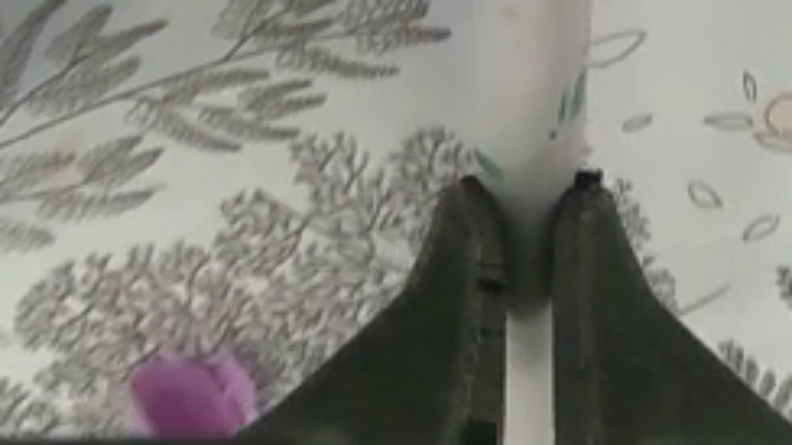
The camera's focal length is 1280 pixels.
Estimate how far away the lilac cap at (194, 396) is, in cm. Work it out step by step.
Actual size ≈ 1.9 cm
Edges: (133, 403), (256, 391)
Apparent size = √((256 − 133)² + (403 − 391)²) = 124 px
Distance = focal length × actual size / apparent size = 1280 × 1.9 / 124 = 19.6 cm
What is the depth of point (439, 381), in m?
0.087
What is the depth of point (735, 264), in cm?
21.8
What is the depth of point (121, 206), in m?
0.201
